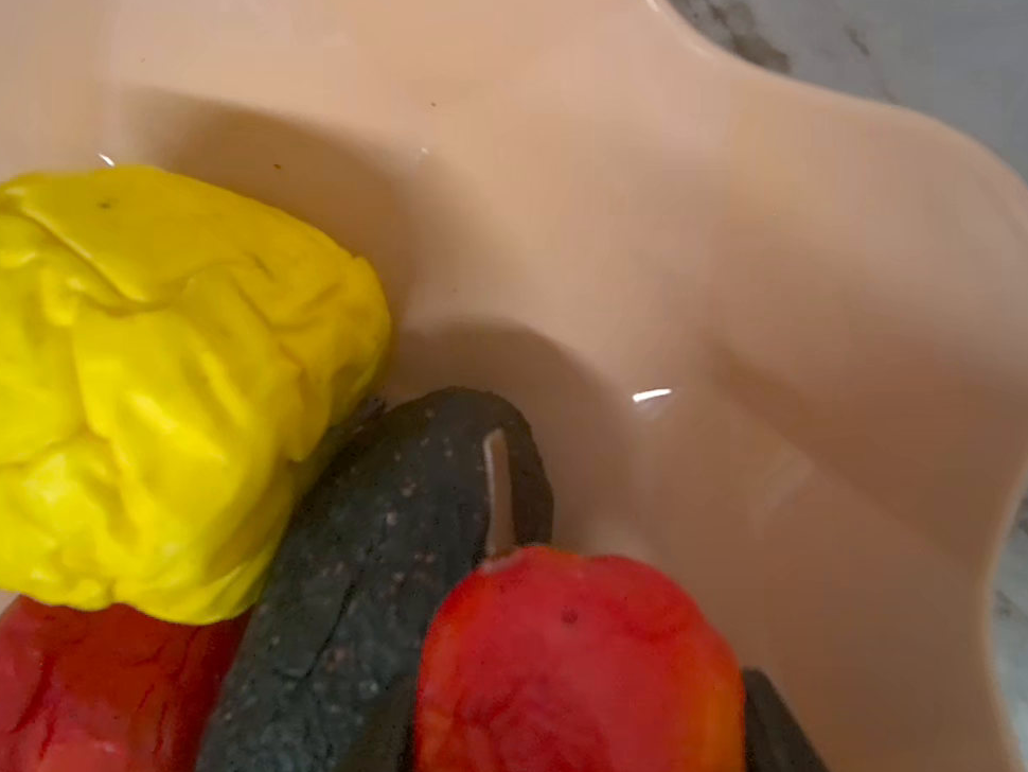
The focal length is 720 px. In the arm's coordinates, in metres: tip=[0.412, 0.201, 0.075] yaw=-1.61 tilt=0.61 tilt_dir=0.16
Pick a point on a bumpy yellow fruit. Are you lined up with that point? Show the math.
Bumpy yellow fruit: pixel (145, 337)
Going straight down, the gripper lands at: (568, 708)
Offset right in the picture ≈ -0.054 m
Offset up in the picture ≈ 0.045 m
Picture right, in the arm's axes = (cos(yaw), sin(yaw)) = (cos(-1.61), sin(-1.61)) = (-0.039, -0.999)
Picture up, in the arm's axes = (-sin(yaw), cos(yaw)) = (0.999, -0.039)
Move = offset right × picture right + offset up × picture up = -0.054 × (-0.039, -0.999) + 0.045 × (0.999, -0.039) = (0.047, 0.052) m
New position = tip + move = (0.412, 0.201) + (0.047, 0.052) = (0.459, 0.253) m
Length of the move = √(0.047² + 0.052²) = 0.070 m
Lined up (within 0.02 m)? 0.070 ≥ 0.02, so no
